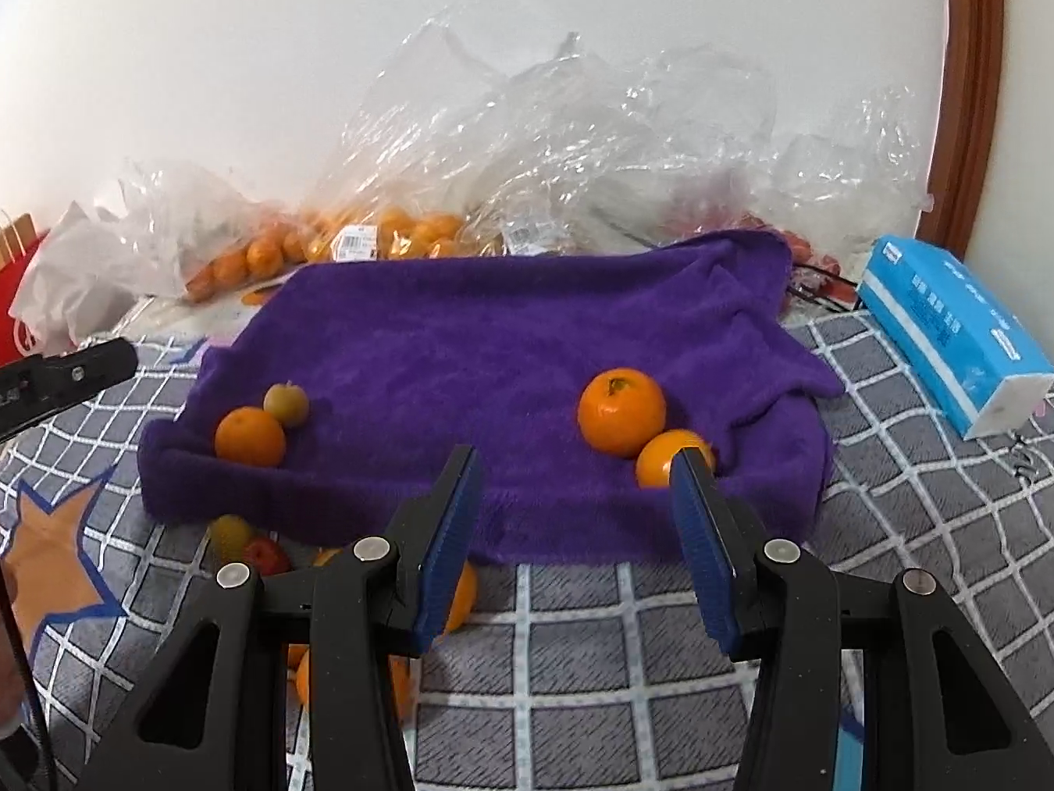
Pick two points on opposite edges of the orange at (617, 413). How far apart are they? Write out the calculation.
Real size ≈ 4.3 cm
Edges: (587, 443), (653, 379)
Size in the image = √((653 - 587)² + (443 - 379)²) = 92 px
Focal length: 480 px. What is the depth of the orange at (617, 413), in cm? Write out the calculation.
Depth = focal length × real size / size in the image = 480 × 4.3 / 92 = 22.4 cm
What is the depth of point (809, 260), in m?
0.366
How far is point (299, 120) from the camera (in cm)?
41.7
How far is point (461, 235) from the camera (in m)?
0.373
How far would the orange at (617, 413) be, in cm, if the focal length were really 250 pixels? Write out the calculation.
Depth = focal length × real size / size in the image = 250 × 4.3 / 92 = 11.7 cm
